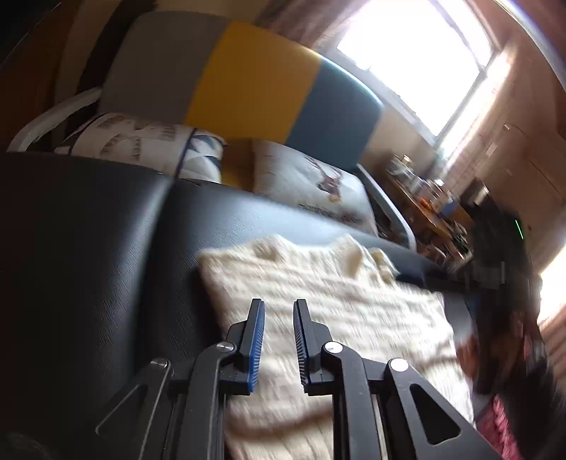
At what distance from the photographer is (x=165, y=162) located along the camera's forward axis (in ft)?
1.448

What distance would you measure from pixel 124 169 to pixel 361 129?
0.919 meters

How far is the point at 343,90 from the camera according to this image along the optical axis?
683mm

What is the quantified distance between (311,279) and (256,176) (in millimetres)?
512

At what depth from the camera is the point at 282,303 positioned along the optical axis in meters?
0.185

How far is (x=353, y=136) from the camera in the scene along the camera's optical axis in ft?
2.717

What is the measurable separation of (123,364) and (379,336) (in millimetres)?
258

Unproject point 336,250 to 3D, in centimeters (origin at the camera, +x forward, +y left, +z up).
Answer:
(29.4, -8.0, -0.9)

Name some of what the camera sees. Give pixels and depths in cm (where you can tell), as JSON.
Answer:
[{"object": "bright window", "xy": [421, 60]}, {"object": "panel", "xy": [248, 78], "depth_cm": 58.2}, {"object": "black leather-look cushion", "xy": [106, 226], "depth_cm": 17.5}, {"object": "cluttered wooden table", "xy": [425, 201], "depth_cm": 117.0}, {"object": "deer-print pillow", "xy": [315, 184], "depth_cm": 68.5}]

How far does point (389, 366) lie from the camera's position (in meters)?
0.063

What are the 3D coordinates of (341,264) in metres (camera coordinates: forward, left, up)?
(0.277, -0.083, -0.027)

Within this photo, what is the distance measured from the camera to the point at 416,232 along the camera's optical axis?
1.224 m

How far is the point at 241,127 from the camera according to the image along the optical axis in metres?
0.697

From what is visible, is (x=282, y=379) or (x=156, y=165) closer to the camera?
(x=282, y=379)

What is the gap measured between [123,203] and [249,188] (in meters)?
0.493

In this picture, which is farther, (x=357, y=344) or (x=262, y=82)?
(x=262, y=82)

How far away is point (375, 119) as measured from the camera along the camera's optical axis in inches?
31.54

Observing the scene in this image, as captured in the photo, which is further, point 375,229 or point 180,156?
point 375,229
